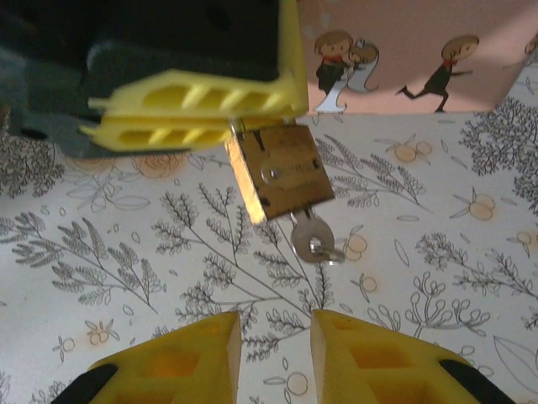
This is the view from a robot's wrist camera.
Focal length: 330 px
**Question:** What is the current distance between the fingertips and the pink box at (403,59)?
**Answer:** 108 millimeters

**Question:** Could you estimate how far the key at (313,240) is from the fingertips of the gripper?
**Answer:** 27 millimeters

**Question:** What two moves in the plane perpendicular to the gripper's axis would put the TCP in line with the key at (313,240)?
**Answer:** 11 millimeters to the right / 20 millimeters up

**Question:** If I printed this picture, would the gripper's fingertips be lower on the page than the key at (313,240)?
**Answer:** yes

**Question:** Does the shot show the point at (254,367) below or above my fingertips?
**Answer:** below

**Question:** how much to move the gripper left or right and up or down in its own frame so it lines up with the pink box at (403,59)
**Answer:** 50 millimeters to the right / 68 millimeters up

